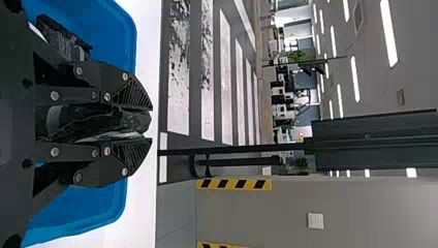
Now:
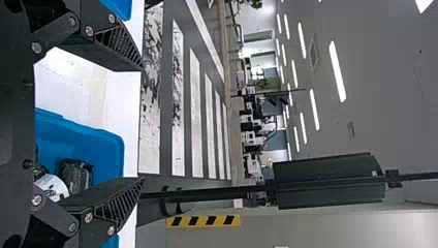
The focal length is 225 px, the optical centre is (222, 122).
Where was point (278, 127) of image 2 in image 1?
[311, 102]
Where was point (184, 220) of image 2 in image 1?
[213, 182]
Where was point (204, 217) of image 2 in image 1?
[233, 180]
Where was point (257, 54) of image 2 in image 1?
[291, 23]
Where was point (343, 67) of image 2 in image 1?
[396, 25]
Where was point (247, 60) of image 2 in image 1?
[280, 30]
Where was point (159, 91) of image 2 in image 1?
[188, 50]
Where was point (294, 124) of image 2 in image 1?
[330, 98]
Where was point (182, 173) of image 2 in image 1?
[211, 137]
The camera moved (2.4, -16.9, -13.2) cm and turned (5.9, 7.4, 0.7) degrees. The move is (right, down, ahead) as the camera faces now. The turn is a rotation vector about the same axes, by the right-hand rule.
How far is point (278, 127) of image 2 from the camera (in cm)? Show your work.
Match in image 1: (311, 102)
Lens distortion: small
Without the rotation = (311, 102) rotated by (-5.9, -7.4, -0.7) degrees = (278, 125)
Shift in y = 125 - 127 = -2 px, too small to triangulate
Depth: about 893.7 cm
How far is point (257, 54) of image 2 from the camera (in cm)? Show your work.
Match in image 1: (291, 23)
Lens distortion: small
Without the rotation = (291, 23) rotated by (-5.9, -7.4, -0.7) degrees = (257, 51)
Shift in y = 51 - 54 = -3 px, too small to triangulate
Depth: about 807.1 cm
